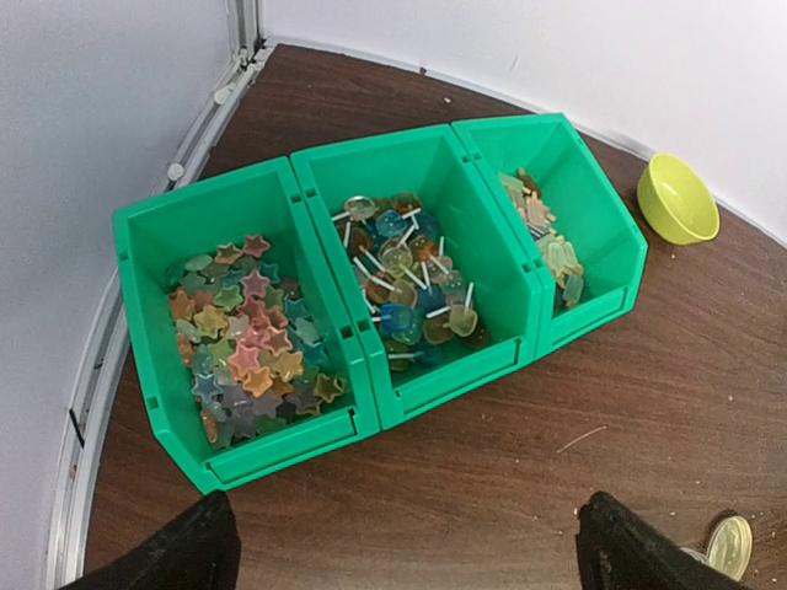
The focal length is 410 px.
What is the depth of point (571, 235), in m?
0.36
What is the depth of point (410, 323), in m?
0.29
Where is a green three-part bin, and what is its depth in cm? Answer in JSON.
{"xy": [283, 199], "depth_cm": 24.7}
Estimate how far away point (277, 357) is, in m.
0.27
